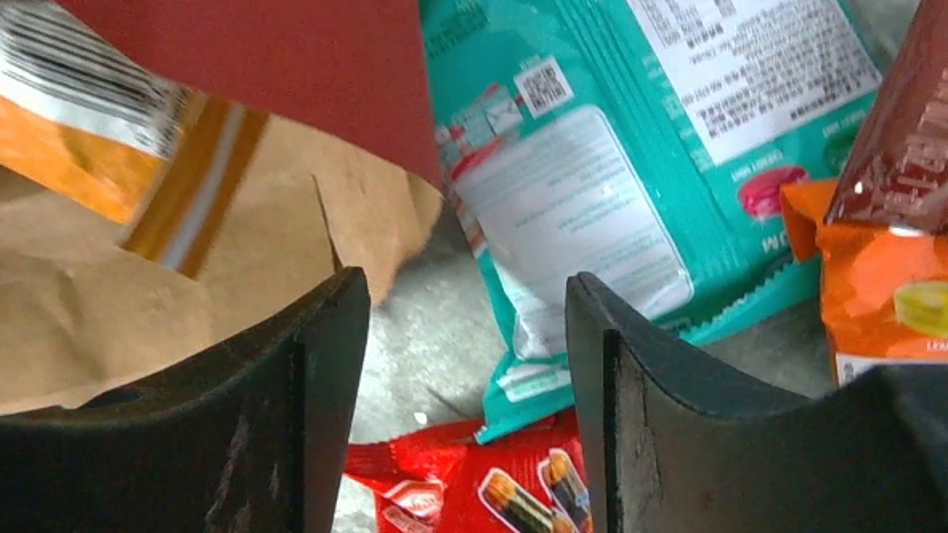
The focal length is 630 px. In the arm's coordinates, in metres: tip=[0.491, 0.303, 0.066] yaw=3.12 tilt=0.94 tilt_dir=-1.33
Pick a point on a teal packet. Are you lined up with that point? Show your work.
Teal packet: pixel (650, 58)
Where the gripper would land if lowered straight down: (508, 268)
Gap right in the picture ≈ 0.037 m
Gap up in the picture ≈ 0.055 m
Picture right, in the arm's axes = (cos(yaw), sin(yaw)) = (cos(3.12), sin(3.12)) = (-1.000, 0.022)
Picture up, in the arm's axes = (-sin(yaw), cos(yaw)) = (-0.022, -1.000)
Move = gap right * picture right + gap up * picture up = 0.037 * (-1.000, 0.022) + 0.055 * (-0.022, -1.000) = (-0.038, -0.054) m
New position = tip + move = (0.491, 0.303) + (-0.038, -0.054) = (0.453, 0.249) m
Distance to move = sqrt((-0.038)^2 + (-0.054)^2) = 0.066 m
Lined up (within 0.02 m)? 0.066 >= 0.02, so no
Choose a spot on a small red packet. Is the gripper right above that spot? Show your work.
Small red packet: pixel (490, 519)
Where the gripper would land if lowered straight down: (508, 268)
Gap right in the picture ≈ -0.001 m
Gap up in the picture ≈ -0.061 m
Picture right, in the arm's axes = (cos(yaw), sin(yaw)) = (cos(3.12), sin(3.12)) = (-1.000, 0.022)
Picture up, in the arm's axes = (-sin(yaw), cos(yaw)) = (-0.022, -1.000)
Move = gap right * picture right + gap up * picture up = -0.001 * (-1.000, 0.022) + (-0.061) * (-0.022, -1.000) = (0.002, 0.061) m
New position = tip + move = (0.491, 0.303) + (0.002, 0.061) = (0.493, 0.364) m
Distance to move = sqrt(0.002^2 + 0.061^2) = 0.061 m
Lined up (within 0.02 m)? 0.061 >= 0.02, so no
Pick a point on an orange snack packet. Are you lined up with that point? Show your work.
Orange snack packet: pixel (903, 291)
Where the gripper would land if lowered straight down: (508, 268)
Gap right in the picture ≈ 0.089 m
Gap up in the picture ≈ 0.000 m
Picture right, in the arm's axes = (cos(yaw), sin(yaw)) = (cos(3.12), sin(3.12)) = (-1.000, 0.022)
Picture up, in the arm's axes = (-sin(yaw), cos(yaw)) = (-0.022, -1.000)
Move = gap right * picture right + gap up * picture up = 0.089 * (-1.000, 0.022) + 0.000 * (-0.022, -1.000) = (-0.089, 0.002) m
New position = tip + move = (0.491, 0.303) + (-0.089, 0.002) = (0.402, 0.305) m
Distance to move = sqrt((-0.089)^2 + 0.002^2) = 0.089 m
Lined up (within 0.02 m)? 0.089 >= 0.02, so no
